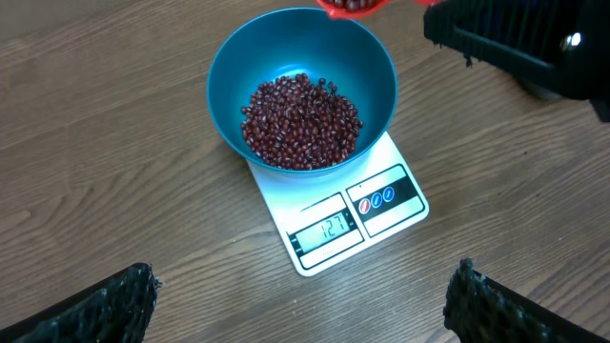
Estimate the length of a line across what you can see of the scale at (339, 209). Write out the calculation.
Actual size: about 15.3 cm
Opposite edges: (275, 221), (403, 157)
Size in pixels = sqrt((403 - 275)^2 + (221 - 157)^2) = 143 px
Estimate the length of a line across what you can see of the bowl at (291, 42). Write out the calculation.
Actual size: about 16.7 cm
Opposite edges: (207, 90), (396, 90)
Size in pixels = 396 - 207 = 189 px
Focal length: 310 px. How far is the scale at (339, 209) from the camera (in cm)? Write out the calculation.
Depth = focal length * actual size / size in pixels = 310 * 15.3 / 143 = 33.2 cm
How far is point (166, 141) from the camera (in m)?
0.37
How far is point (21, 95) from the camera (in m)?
0.39
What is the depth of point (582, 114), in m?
0.38
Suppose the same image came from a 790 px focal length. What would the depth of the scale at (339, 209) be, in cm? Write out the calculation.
Depth = focal length * actual size / size in pixels = 790 * 15.3 / 143 = 84.5 cm
